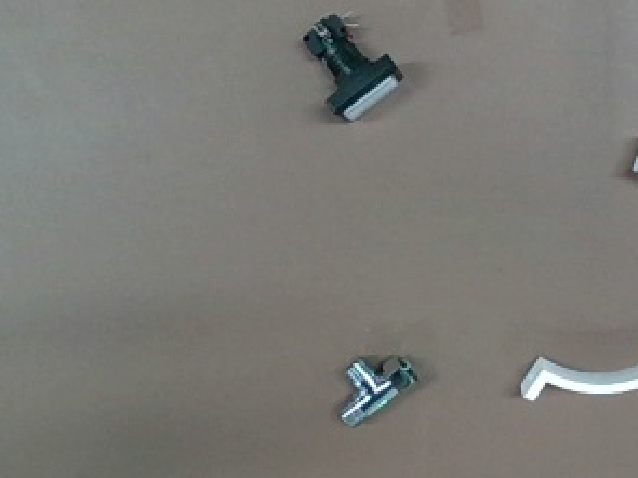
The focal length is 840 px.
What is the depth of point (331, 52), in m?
0.540
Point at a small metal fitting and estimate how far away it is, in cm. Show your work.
Location: (383, 383)
Edge pixels: (355, 362), (385, 404)
Size in the image = √((385 - 355)² + (404 - 362)²) = 52 px
Actual size ≈ 3.5 cm
Distance from the camera = focal length · actual size / size in the image = 840 · 3.5 / 52 = 56.5 cm
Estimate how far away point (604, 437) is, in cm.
58.6
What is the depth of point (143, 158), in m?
0.572
